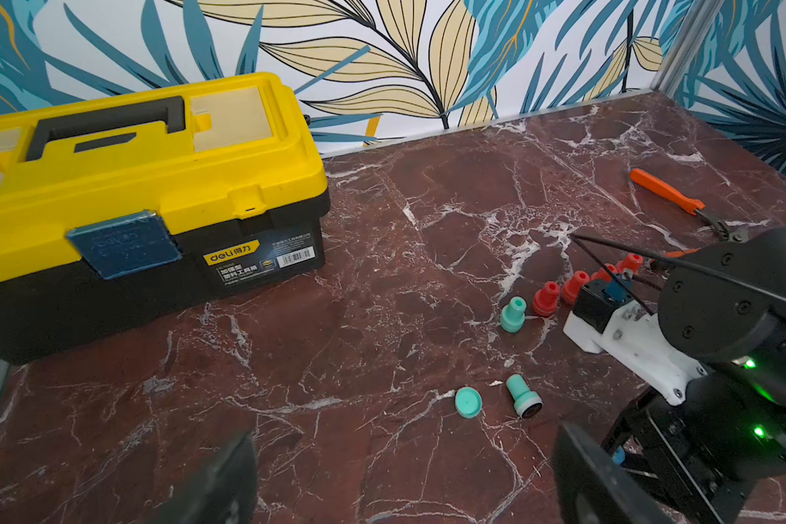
Q: To slide the yellow toolbox at x=71, y=221 toward the centre of the photo, which side of it should I push, right or left?
A: left B: right
A: A: left
Q: Which image half, left or right, should the arm drop a lid in so it shares a side with the yellow toolbox at x=71, y=221?
A: right B: left
A: B: left
